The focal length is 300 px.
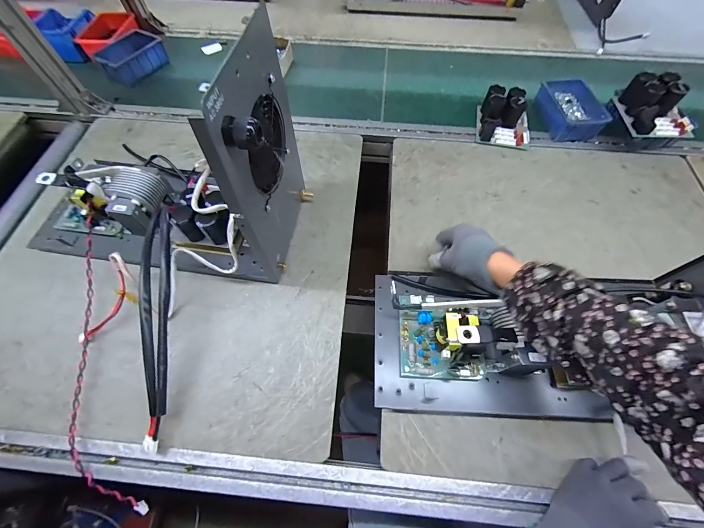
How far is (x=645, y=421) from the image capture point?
0.281 meters

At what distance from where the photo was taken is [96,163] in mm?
615

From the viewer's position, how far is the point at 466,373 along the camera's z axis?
1.351ft

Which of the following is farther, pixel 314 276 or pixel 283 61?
pixel 283 61

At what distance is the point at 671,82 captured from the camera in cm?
56.8

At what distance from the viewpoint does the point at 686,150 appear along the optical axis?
645 millimetres

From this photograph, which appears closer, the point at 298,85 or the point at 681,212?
the point at 681,212

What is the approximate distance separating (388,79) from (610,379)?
75.4 cm

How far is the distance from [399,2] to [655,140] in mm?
777

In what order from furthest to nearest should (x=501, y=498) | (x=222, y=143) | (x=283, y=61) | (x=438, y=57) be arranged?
(x=438, y=57) → (x=283, y=61) → (x=501, y=498) → (x=222, y=143)

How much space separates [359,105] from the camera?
0.705m

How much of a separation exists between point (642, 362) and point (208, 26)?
45.88 inches

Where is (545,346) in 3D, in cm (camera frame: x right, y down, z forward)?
(22.1, 9.5, 34.6)

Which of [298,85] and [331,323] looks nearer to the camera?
[331,323]

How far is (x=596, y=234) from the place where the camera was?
535mm

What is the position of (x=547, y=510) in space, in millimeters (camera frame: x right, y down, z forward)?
(229, 290, 355)

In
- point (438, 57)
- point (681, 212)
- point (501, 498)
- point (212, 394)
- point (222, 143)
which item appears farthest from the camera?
point (438, 57)

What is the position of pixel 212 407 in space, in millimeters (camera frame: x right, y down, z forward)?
(-190, 195, 411)

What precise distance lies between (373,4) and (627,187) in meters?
0.855

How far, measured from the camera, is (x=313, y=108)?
706mm

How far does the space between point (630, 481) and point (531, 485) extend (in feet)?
0.327

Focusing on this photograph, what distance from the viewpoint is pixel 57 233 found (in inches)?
21.27

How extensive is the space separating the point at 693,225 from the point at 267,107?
2.496ft
